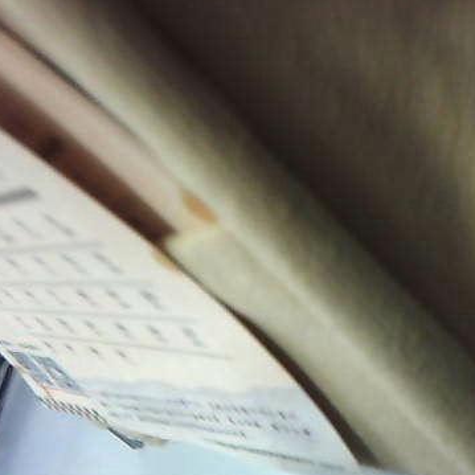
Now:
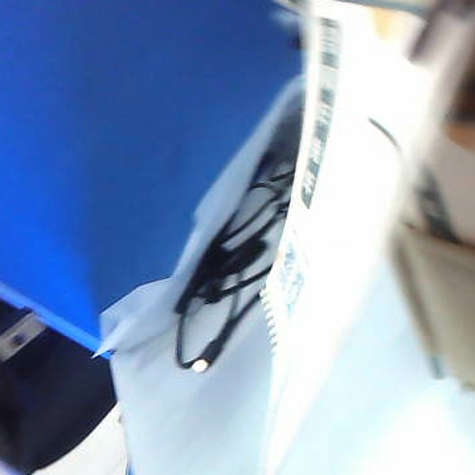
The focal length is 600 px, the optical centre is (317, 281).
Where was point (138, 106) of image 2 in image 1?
out of view
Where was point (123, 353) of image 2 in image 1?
out of view
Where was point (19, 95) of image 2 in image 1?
out of view
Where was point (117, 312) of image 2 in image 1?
out of view
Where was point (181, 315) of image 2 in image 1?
out of view
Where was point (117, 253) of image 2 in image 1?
out of view
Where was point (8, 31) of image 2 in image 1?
out of view
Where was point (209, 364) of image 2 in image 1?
out of view
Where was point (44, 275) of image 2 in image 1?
out of view
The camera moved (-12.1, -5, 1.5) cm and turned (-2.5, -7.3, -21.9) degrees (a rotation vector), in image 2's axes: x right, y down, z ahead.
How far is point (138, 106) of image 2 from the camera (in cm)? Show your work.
In image 1: out of view, so can't triangulate
Estimated depth ≈ 52.6 cm
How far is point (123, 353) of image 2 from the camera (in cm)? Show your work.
In image 1: out of view, so can't triangulate
Estimated depth ≈ 58.2 cm
